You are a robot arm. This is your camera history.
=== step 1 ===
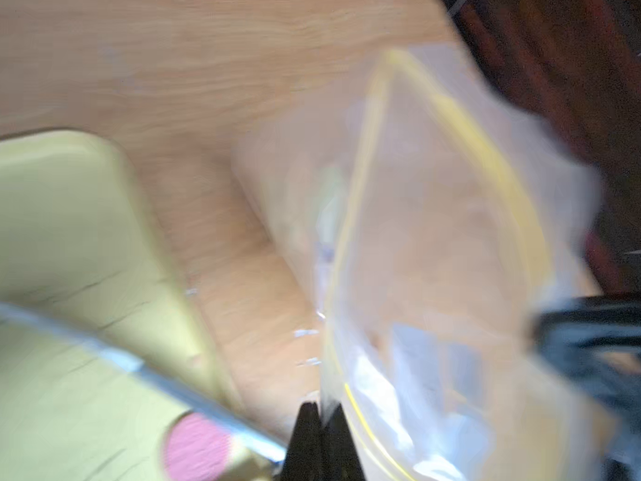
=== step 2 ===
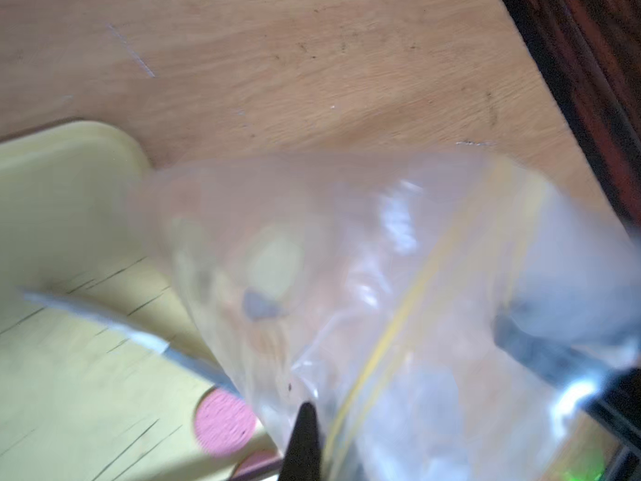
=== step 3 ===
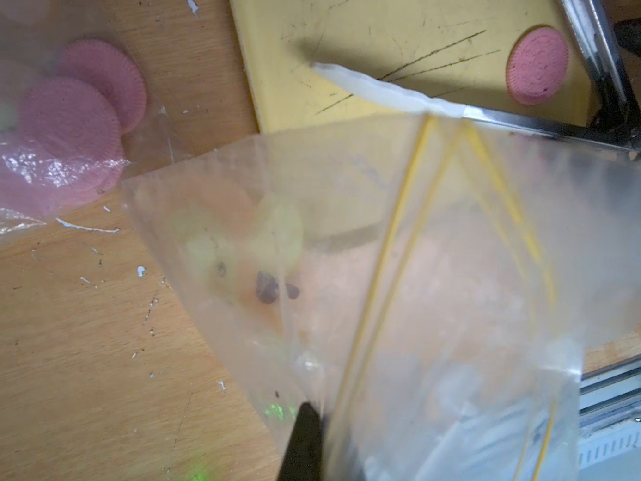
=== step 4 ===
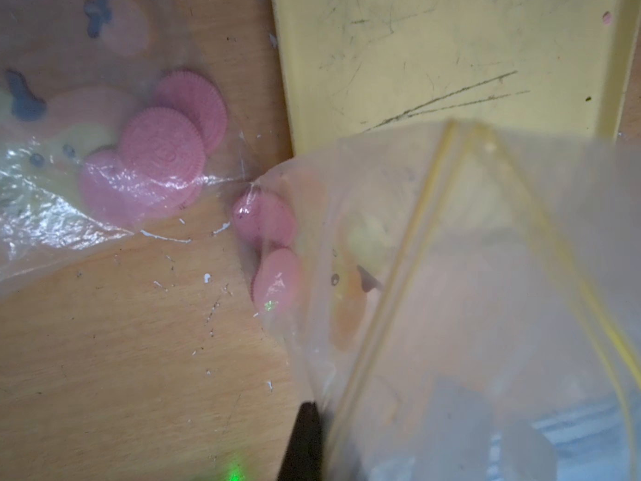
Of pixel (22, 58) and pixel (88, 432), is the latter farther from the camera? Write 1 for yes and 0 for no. 1
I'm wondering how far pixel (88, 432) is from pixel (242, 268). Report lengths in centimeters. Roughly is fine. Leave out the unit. 18
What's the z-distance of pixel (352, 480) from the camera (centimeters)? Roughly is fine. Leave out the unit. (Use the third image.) 7
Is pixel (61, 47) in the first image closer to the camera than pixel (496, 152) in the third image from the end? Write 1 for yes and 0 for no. 1
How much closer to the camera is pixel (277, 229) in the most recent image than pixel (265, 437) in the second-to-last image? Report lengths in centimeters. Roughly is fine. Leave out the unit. 6
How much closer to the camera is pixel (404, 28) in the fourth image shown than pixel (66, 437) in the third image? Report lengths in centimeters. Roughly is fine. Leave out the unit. 4
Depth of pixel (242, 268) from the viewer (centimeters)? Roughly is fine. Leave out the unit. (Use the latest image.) 22
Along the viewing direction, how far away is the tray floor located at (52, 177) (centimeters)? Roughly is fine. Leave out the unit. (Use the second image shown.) 21
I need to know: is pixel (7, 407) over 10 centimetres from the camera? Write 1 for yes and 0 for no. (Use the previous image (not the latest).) 1
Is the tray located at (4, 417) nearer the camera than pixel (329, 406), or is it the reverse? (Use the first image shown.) pixel (329, 406)
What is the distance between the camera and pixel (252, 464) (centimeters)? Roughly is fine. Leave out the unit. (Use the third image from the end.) 22
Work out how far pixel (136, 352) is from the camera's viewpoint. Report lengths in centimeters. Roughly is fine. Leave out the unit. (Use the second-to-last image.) 21
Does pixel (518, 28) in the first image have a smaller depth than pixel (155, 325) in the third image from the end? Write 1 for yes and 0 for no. 0
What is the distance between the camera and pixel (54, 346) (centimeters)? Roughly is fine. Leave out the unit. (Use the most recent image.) 21
